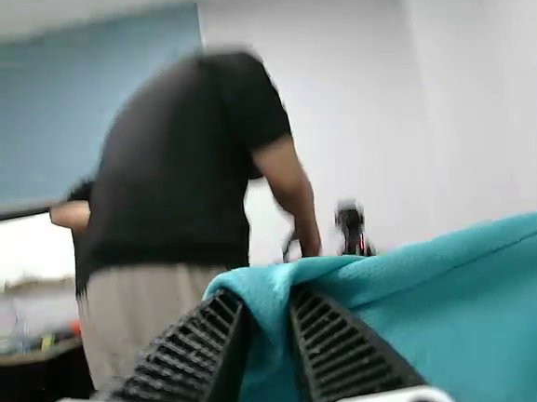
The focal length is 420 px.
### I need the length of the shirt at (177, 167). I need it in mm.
around 388 mm

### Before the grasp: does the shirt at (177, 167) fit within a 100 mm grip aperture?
no

